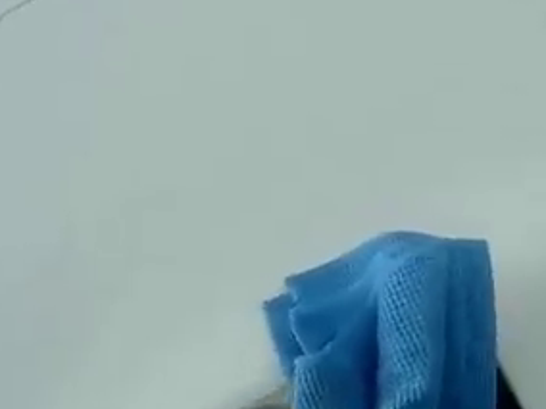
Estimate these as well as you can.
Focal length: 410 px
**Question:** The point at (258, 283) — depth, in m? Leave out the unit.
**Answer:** 0.148

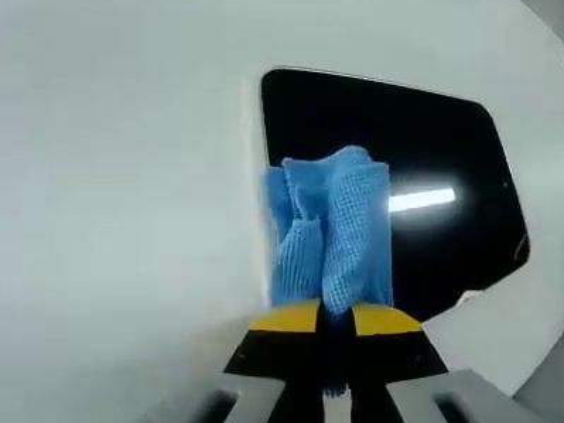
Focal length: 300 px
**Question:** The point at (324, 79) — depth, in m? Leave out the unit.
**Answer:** 0.177

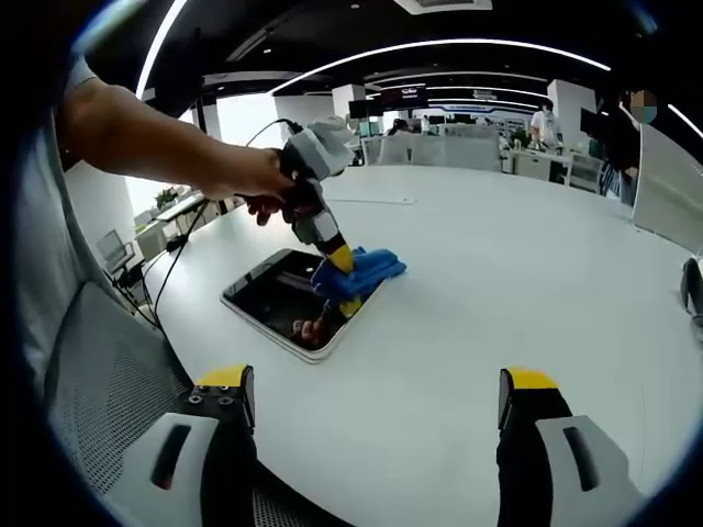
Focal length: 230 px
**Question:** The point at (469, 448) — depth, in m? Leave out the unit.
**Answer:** 0.118

